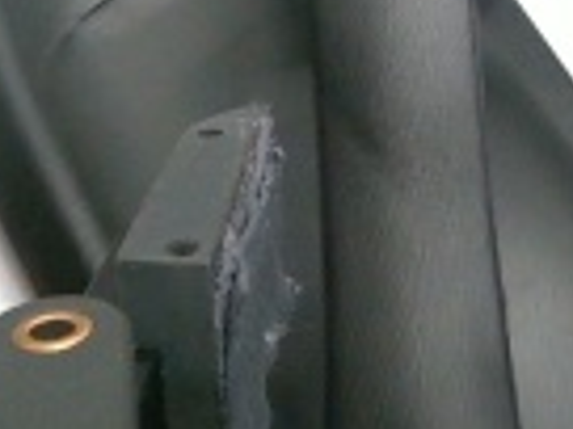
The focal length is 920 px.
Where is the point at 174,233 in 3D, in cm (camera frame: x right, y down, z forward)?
(-1.0, 0.2, 8.1)

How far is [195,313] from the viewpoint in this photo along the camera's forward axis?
0.077m

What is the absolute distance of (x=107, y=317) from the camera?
0.249ft

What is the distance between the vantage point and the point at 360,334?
0.115 meters

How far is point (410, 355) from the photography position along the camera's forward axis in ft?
0.372

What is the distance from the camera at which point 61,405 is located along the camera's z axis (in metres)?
0.066

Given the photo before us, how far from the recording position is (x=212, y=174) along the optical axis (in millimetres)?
92

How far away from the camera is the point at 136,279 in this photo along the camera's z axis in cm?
7.7

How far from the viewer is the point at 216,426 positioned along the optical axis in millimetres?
81

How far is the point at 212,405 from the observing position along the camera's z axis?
3.15 inches
